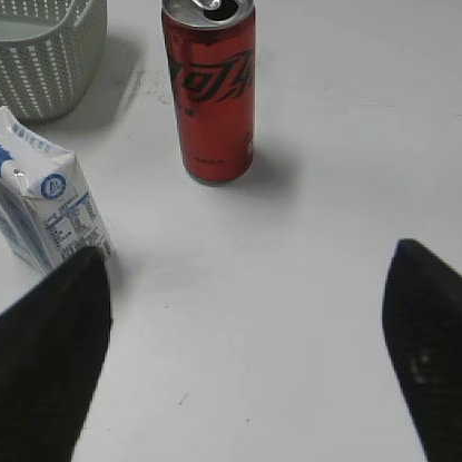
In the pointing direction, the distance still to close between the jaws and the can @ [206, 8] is 21.5 centimetres.
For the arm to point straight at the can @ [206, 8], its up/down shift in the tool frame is 3.2 centimetres up.
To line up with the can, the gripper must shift left.
